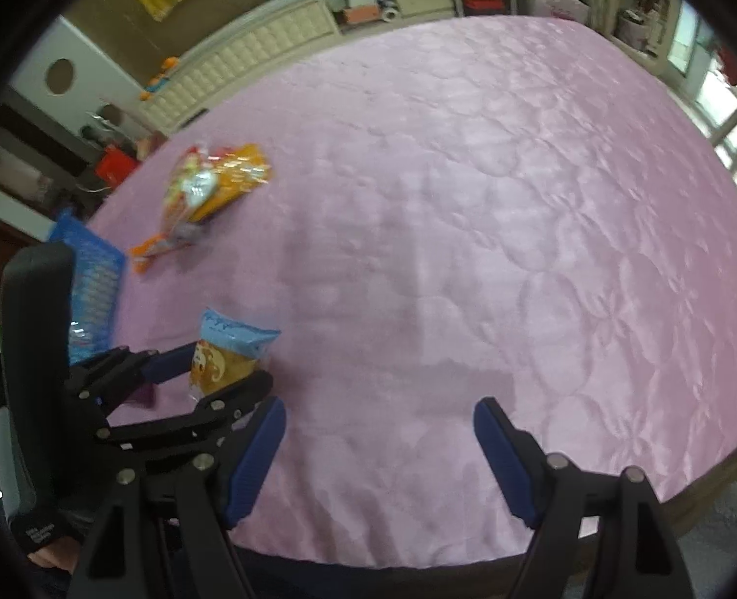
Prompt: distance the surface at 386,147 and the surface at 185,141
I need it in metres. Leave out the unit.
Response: 0.374

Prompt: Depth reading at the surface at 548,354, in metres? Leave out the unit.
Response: 0.138

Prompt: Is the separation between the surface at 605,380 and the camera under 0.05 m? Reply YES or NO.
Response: NO

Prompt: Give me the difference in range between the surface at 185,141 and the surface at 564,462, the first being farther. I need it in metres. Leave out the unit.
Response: 0.309

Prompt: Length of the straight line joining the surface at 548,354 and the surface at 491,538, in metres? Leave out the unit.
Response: 0.109

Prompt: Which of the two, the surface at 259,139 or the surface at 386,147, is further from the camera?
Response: surface at 259,139

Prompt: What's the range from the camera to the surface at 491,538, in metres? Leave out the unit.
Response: 0.115

